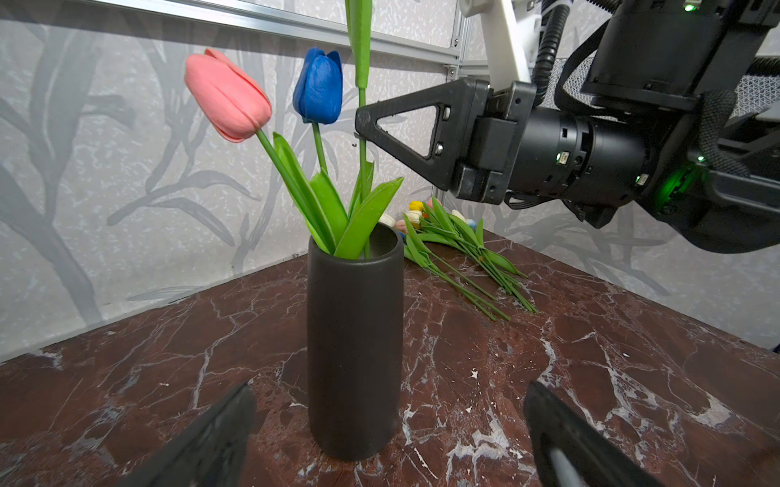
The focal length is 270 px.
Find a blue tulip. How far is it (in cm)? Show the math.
Location: (321, 82)
Endpoints: (297, 83), (342, 87)
Size in the image = √((342 - 297)² + (87 - 83)²) = 45 px
Actual size ≈ 2.9 cm
Depth = focal length × actual size / size in the image = 270 × 2.9 / 45 = 17.4 cm
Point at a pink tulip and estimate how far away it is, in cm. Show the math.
Location: (231, 98)
Endpoints: (202, 109), (248, 75)
Size in the image = √((248 - 202)² + (109 - 75)²) = 57 px
Actual size ≈ 3.2 cm
Depth = focal length × actual size / size in the image = 270 × 3.2 / 57 = 15.2 cm
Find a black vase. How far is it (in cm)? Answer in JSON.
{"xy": [356, 289], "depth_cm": 18.9}
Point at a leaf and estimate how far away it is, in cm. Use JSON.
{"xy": [367, 215], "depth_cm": 18.3}
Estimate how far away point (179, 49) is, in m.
0.381
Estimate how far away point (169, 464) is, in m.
0.061
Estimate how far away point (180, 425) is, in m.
0.291
